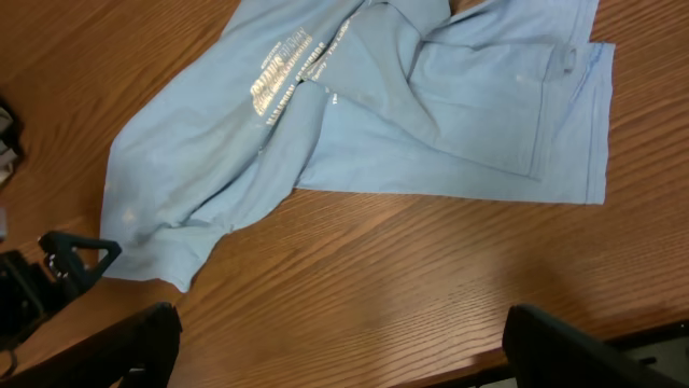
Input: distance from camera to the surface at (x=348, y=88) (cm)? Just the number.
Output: 36.5
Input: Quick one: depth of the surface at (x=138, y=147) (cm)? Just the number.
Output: 45.2
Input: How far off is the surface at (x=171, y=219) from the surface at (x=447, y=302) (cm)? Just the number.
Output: 34.7
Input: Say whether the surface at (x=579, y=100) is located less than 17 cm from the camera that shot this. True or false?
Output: False.
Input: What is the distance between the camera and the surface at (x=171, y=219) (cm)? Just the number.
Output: 44.0
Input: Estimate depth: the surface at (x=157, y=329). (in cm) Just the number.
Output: 8.4
